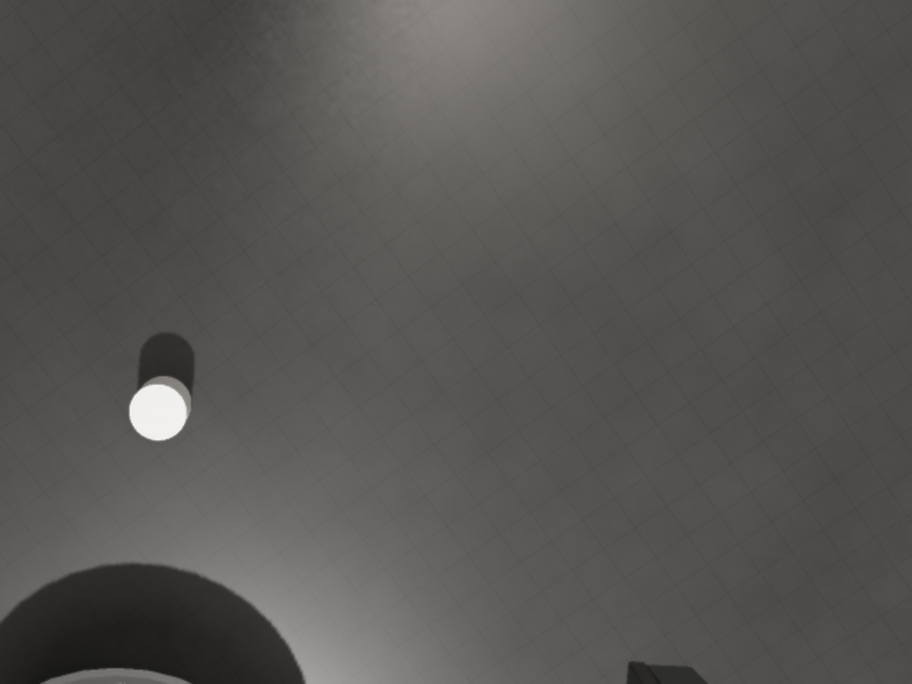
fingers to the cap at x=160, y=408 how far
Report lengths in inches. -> 9 inches
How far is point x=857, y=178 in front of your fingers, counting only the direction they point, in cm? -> 25 centimetres
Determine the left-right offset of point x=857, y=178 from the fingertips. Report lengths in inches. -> 8 inches right
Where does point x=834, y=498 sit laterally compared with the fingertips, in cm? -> 21 centimetres right
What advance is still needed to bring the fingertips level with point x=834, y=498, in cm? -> 25 centimetres
